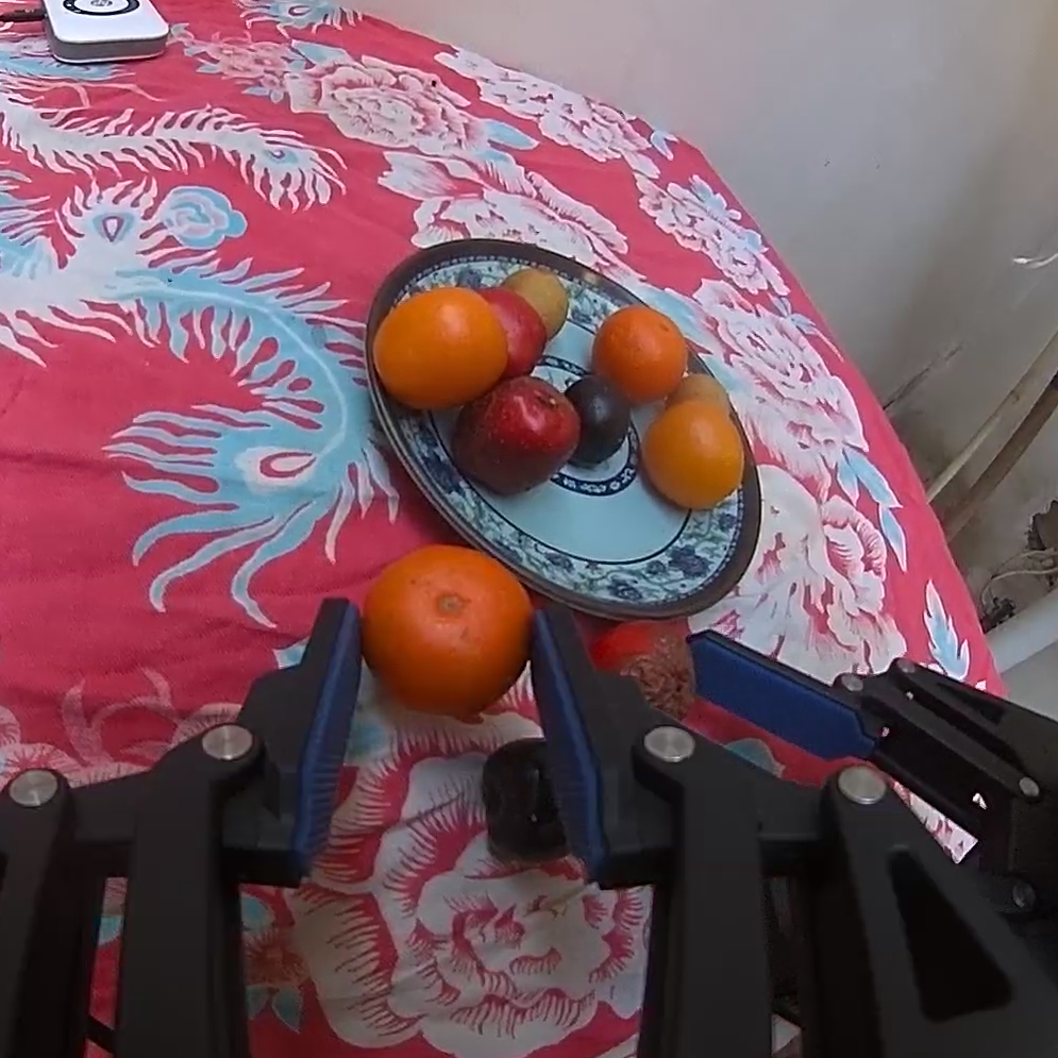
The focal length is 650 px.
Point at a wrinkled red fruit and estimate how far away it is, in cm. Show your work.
Position in the image: (510, 441)
Edge pixels: (464, 471), (568, 402)
Size in the image = sqrt((568 - 464)^2 + (471 - 402)^2) = 125 px
Physical size ≈ 3.3 cm
Depth = focal length * physical size / size in the image = 650 * 3.3 / 125 = 17.2 cm
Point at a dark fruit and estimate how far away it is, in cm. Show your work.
Position in the image: (605, 418)
Edge pixels: (596, 375), (603, 461)
Size in the image = sqrt((603 - 596)^2 + (461 - 375)^2) = 86 px
Physical size ≈ 2.6 cm
Depth = focal length * physical size / size in the image = 650 * 2.6 / 86 = 19.7 cm
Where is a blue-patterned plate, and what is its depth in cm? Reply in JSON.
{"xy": [587, 538], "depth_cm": 18.6}
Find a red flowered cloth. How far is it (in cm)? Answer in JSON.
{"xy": [38, 365], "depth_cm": 14.9}
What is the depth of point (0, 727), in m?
0.101
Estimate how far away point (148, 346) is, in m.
0.167
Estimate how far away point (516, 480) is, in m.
0.170
